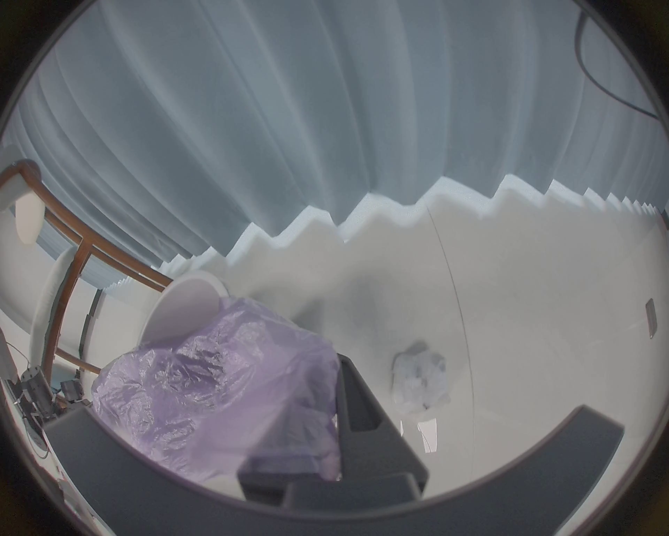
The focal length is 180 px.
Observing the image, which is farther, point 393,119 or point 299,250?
point 299,250

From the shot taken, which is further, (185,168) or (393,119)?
(185,168)

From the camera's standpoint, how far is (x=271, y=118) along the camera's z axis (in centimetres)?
26.9

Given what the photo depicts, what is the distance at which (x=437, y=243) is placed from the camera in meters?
0.341

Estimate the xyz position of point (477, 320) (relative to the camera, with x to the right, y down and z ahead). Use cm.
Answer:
(24.9, 8.8, 25.4)

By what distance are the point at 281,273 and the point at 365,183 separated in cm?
30.3

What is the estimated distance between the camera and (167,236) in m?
0.486

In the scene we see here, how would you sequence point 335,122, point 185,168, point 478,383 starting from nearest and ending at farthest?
point 478,383 < point 335,122 < point 185,168

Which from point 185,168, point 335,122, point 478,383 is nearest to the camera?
point 478,383

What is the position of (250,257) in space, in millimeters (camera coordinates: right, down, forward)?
(-250, -36, 516)

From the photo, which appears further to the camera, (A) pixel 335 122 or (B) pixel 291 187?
(B) pixel 291 187

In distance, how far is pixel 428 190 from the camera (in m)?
0.387

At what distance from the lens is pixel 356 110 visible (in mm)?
264

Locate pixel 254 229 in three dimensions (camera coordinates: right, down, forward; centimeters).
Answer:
(-26.6, -13.4, 57.1)

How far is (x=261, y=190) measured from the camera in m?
0.388

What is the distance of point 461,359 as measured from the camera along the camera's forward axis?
0.779 ft

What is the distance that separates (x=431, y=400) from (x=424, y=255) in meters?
0.259

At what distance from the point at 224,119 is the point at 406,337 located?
0.521 meters

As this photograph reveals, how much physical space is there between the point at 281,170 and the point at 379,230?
27.1cm

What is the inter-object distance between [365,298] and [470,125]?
40.2 cm

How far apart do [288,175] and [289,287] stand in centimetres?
27.1

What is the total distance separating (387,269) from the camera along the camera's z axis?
0.355 metres

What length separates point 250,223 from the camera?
56.8cm
